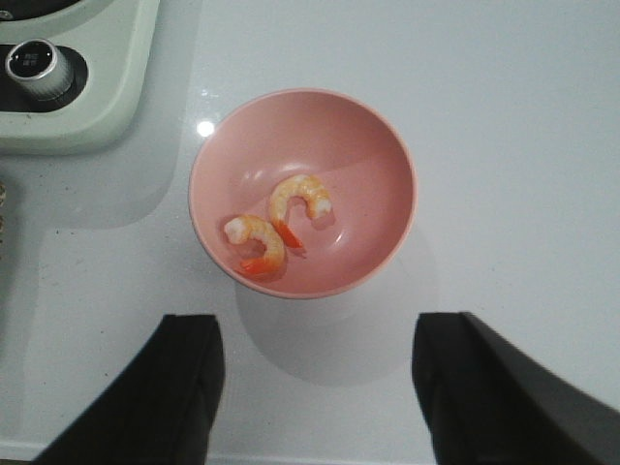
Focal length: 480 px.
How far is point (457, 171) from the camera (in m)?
0.352
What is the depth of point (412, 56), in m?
0.389
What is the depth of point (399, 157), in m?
0.295
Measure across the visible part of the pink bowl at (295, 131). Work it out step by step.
Physical size ~ 13.4 cm
Opposite edges: (189, 193), (416, 193)
Size in pixels = 416 - 189 = 227 px
